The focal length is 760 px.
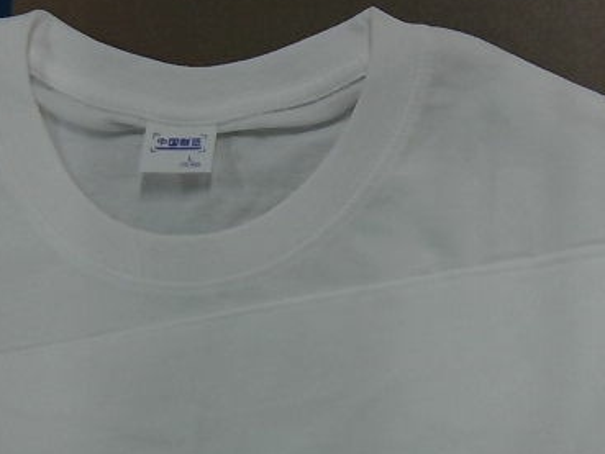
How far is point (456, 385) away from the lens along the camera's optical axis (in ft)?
0.980

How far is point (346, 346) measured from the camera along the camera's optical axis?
0.310m

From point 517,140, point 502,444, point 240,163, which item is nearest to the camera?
point 502,444

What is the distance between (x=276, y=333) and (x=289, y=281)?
23 millimetres

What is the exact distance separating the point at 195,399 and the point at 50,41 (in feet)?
0.562

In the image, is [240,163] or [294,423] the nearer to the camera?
[294,423]

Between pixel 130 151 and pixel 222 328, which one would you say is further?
pixel 130 151

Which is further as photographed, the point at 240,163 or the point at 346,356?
the point at 240,163

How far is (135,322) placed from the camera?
1.079 feet

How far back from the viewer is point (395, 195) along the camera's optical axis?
0.317m

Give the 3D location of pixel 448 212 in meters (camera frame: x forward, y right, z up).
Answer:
(0.312, 0.061, 0.006)

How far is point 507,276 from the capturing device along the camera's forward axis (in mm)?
303

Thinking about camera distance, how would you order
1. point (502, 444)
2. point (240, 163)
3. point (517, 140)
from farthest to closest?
1. point (240, 163)
2. point (517, 140)
3. point (502, 444)

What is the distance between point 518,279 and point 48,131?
214 millimetres

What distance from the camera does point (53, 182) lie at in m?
0.345

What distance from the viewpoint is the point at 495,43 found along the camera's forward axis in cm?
32.2

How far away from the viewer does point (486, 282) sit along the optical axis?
0.999 feet

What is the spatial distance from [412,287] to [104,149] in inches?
5.82

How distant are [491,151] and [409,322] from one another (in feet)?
0.259

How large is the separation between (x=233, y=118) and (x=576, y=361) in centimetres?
17.6

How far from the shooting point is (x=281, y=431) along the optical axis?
12.16 inches

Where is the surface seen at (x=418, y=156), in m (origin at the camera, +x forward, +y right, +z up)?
(0.318, 0.049, 0.030)

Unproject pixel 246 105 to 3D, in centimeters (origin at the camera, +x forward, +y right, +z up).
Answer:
(33.5, -2.4, 5.2)
